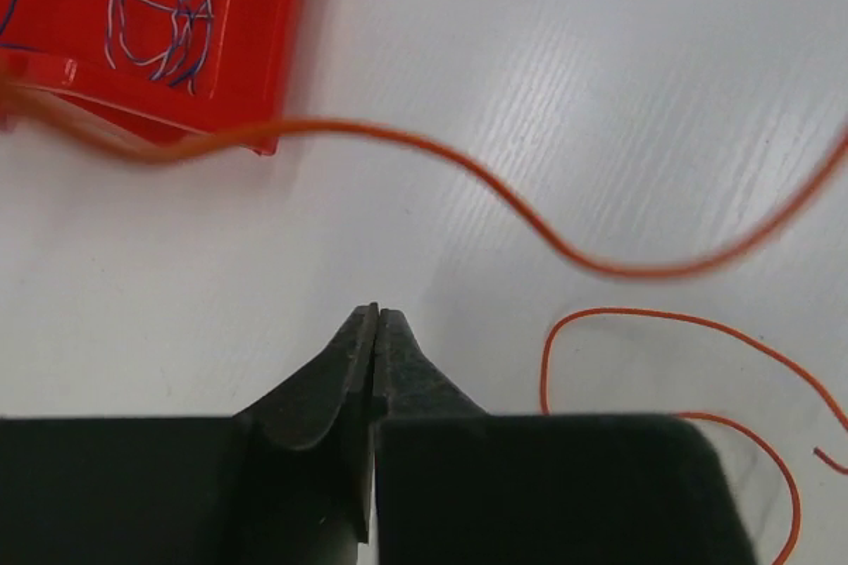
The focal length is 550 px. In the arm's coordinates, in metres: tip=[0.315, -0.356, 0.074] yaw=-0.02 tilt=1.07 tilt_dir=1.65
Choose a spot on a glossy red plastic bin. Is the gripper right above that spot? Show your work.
Glossy red plastic bin: at (54, 34)
Going straight down, the gripper lands at: (414, 327)
Offset right in the picture ≈ -0.159 m
Offset up in the picture ≈ 0.131 m
Picture right, in the arm's axes = (cos(yaw), sin(yaw)) = (cos(-0.02), sin(-0.02)) = (1.000, -0.020)
Picture up, in the arm's axes = (-sin(yaw), cos(yaw)) = (0.020, 1.000)
Move = offset right * picture right + offset up * picture up = -0.159 * (1.000, -0.020) + 0.131 * (0.020, 1.000) = (-0.156, 0.134) m
New position = tip + move = (0.315, -0.356) + (-0.156, 0.134) = (0.159, -0.222) m
Length of the move = sqrt((-0.156)^2 + 0.134^2) = 0.206 m
Lined up (within 0.02 m)? 0.206 >= 0.02, so no
